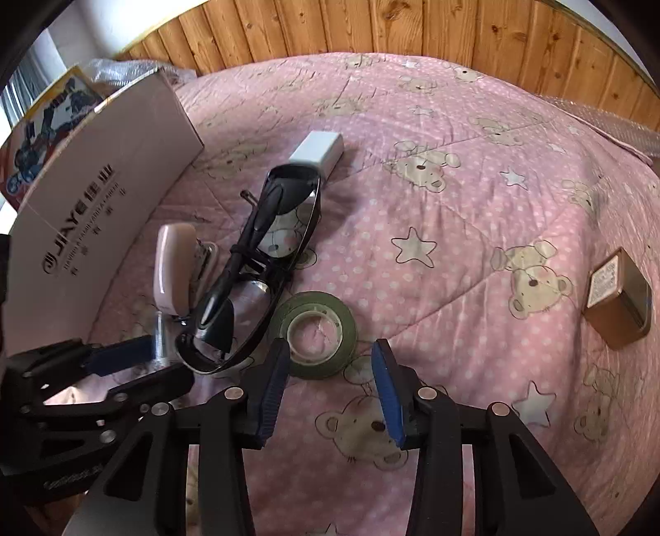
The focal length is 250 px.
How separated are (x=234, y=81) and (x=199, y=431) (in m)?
0.529

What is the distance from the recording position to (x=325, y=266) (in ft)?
0.506

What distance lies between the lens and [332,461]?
0.107 metres

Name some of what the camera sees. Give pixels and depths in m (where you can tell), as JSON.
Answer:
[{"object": "green tape roll", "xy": [315, 334], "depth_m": 0.137}, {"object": "small bronze tin", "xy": [619, 297]}, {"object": "colourful toy box", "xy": [45, 120]}, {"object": "wooden headboard", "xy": [412, 29]}]

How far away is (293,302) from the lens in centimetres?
14.1

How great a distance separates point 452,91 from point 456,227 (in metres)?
0.250

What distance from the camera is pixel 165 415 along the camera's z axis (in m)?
0.060

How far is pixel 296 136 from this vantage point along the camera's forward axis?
0.219 metres

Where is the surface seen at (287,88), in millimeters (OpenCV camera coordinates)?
(-61, -274, 285)

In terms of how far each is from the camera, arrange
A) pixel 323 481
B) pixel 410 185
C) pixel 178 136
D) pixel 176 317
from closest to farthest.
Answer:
pixel 323 481
pixel 176 317
pixel 410 185
pixel 178 136

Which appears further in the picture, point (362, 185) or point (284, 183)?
point (362, 185)

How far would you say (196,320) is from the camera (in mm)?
125

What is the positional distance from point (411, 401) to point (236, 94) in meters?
0.446

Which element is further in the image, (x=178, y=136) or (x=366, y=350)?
(x=178, y=136)

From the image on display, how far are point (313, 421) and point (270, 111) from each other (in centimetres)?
31.7

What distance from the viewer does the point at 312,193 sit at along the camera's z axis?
0.161 metres

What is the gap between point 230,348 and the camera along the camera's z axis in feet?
0.423

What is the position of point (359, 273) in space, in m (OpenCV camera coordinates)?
(0.018, -0.003, 0.149)
